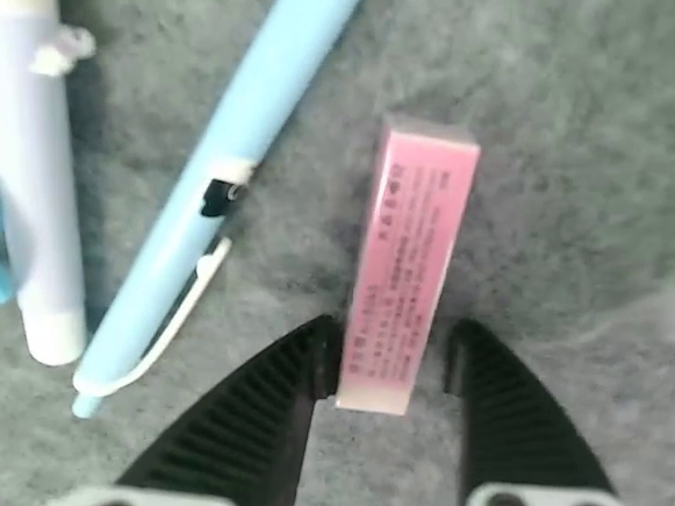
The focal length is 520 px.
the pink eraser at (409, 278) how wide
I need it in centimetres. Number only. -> 1.7
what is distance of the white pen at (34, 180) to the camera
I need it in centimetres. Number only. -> 9.5
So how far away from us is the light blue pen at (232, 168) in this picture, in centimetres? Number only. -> 9.4
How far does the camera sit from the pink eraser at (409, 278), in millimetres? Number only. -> 102
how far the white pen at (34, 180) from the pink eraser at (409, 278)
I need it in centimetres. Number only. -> 7.1
